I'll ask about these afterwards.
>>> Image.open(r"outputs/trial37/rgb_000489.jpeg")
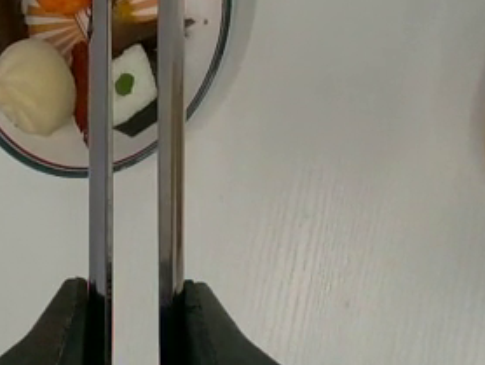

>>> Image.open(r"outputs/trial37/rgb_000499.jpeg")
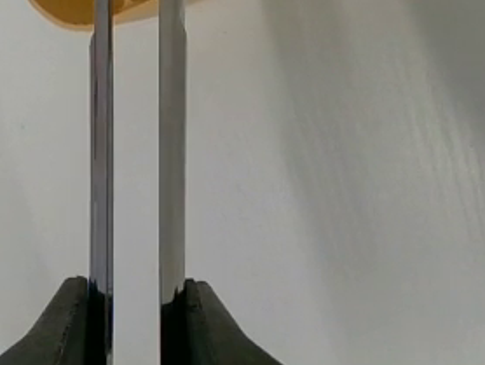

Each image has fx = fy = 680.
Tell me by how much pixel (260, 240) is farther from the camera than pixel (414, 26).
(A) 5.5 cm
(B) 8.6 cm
A

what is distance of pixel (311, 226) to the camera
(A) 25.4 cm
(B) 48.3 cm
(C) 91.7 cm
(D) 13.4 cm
A

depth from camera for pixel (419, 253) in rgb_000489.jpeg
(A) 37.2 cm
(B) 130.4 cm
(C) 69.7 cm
A

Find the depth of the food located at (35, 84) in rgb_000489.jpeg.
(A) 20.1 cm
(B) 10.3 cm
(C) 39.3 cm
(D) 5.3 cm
C

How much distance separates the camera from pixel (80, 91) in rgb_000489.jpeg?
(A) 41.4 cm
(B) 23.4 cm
A

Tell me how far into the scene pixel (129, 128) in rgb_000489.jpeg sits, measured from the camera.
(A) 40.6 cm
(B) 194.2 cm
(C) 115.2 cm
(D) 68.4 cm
A

